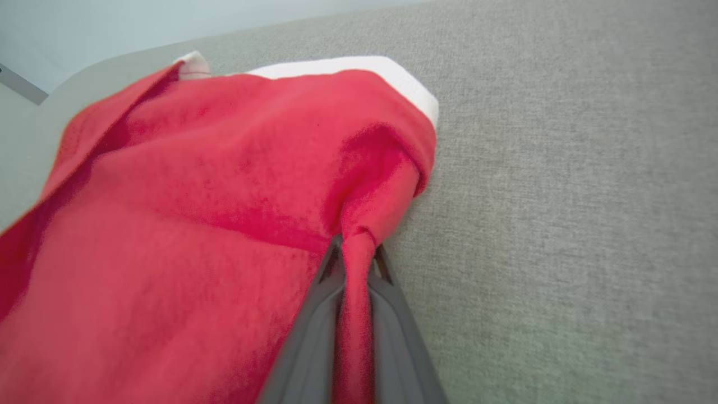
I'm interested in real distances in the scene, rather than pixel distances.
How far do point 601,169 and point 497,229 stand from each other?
0.052 meters

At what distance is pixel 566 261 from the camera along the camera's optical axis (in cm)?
10.3

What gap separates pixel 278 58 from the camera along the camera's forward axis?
0.224 metres

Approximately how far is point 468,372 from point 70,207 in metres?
0.178

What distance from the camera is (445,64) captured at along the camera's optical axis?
0.551ft

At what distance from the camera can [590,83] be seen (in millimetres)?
133

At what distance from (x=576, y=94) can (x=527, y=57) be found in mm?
36

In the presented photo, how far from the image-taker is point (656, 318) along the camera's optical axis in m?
0.089

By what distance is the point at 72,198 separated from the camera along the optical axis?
119mm

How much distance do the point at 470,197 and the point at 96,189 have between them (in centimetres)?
16.7

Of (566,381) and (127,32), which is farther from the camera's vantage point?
(127,32)

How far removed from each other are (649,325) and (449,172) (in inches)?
3.57

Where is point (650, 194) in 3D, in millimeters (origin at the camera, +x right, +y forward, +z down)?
(118, 105, -3)

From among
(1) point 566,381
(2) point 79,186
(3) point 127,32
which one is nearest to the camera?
(1) point 566,381

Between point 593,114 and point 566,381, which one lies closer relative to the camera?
point 566,381

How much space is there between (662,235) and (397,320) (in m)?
0.112

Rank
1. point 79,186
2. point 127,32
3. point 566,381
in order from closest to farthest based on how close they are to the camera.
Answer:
point 566,381 → point 79,186 → point 127,32

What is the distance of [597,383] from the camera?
84mm

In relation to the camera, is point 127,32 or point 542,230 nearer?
point 542,230

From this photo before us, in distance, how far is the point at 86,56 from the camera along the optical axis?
0.638 metres

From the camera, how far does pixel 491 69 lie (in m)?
0.155

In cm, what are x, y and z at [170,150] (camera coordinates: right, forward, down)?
(-7.7, 11.1, -2.1)

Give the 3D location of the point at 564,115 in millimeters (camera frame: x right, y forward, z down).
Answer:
(99, 129, -41)
